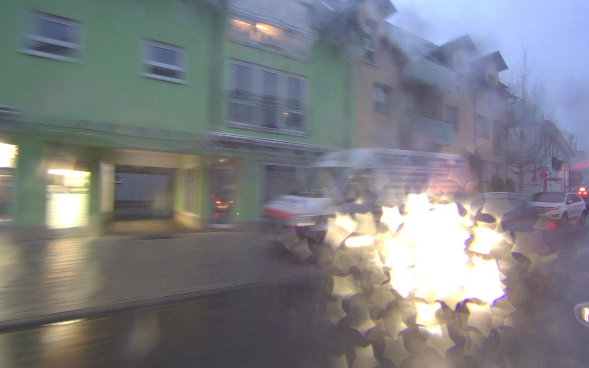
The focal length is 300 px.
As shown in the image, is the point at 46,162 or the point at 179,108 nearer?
the point at 46,162

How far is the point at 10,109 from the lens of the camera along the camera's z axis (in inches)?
285

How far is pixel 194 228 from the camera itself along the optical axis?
401 inches

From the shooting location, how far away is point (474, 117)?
19.0 meters

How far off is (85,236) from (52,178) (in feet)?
5.53

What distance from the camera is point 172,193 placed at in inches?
617

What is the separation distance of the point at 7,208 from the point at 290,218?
271 inches

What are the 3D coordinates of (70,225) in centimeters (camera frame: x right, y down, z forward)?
(-644, 107, 861)

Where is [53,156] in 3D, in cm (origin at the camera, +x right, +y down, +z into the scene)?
(-633, -75, 786)

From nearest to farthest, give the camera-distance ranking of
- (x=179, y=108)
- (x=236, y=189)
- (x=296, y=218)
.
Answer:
(x=296, y=218) → (x=179, y=108) → (x=236, y=189)

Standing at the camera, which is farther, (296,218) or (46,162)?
(46,162)

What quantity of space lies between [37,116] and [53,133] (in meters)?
0.48

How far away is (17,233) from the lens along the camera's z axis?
23.9 feet

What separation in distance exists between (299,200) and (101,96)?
6.19m

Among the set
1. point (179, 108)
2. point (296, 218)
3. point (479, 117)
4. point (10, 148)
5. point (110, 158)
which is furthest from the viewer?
point (479, 117)

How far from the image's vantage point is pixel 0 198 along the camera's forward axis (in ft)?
23.6

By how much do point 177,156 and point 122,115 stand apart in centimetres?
611

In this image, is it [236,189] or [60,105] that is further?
[236,189]

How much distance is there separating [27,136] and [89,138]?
1.26 metres

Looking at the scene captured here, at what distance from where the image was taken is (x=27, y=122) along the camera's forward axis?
7.36 metres

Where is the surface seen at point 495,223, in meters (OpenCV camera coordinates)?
(2.91, 0.52, 4.41)

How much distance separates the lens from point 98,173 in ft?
29.9

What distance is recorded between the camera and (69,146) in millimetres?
8256
